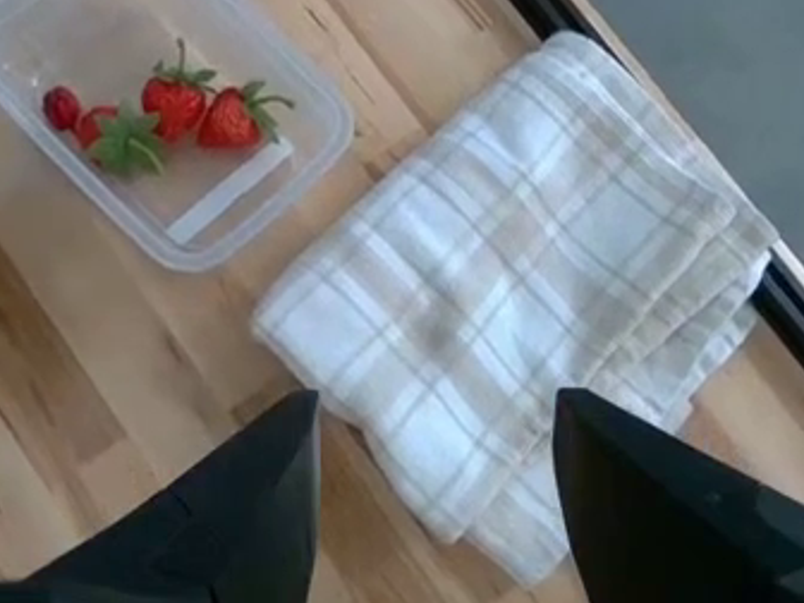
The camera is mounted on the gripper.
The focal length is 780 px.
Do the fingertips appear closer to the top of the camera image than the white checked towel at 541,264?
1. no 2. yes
1.
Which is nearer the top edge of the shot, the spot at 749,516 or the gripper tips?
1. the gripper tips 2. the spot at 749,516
1.
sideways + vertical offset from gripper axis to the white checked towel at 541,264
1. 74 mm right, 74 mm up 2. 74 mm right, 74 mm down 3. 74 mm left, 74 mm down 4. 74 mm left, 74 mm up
2.
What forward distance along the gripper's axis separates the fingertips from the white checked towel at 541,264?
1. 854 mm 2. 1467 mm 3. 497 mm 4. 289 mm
4.
